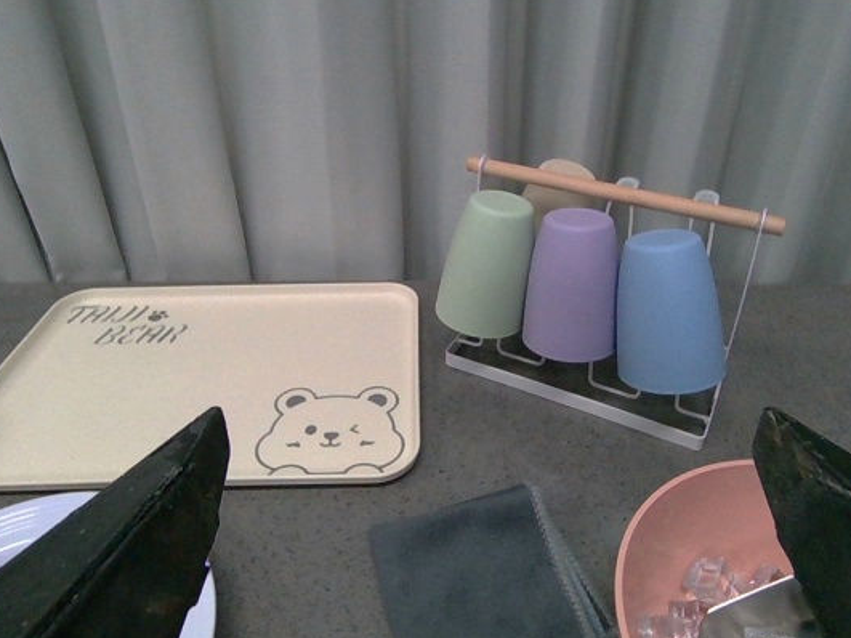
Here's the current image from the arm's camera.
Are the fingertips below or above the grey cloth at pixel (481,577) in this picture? above
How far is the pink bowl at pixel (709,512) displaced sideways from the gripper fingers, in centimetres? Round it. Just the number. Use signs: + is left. -15
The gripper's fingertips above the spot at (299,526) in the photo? yes
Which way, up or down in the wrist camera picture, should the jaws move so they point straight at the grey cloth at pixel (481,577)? down
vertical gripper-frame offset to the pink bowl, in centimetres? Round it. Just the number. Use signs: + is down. 23
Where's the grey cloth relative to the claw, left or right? right
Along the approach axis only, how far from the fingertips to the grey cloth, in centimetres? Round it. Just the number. 17
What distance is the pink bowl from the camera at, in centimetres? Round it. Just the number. 36
